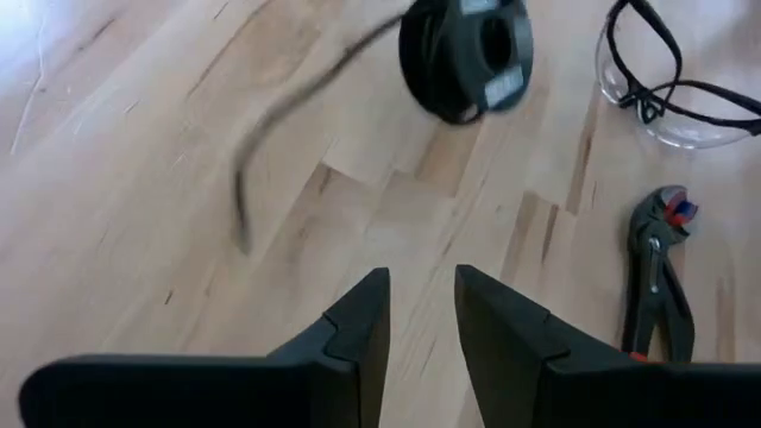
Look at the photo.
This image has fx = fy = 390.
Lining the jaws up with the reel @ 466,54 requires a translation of 3 centimeters right and 7 centimeters up.
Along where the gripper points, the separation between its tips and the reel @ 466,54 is 13 centimeters.
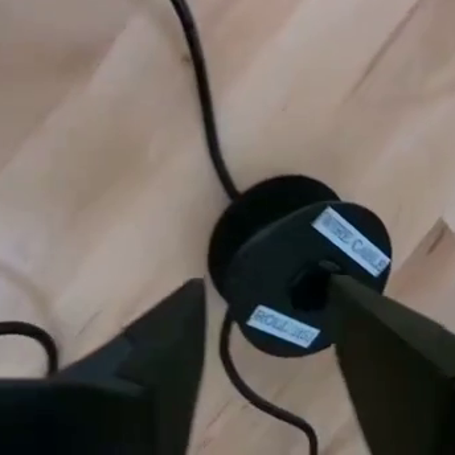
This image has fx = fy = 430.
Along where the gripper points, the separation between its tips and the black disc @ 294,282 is 5 centimeters.
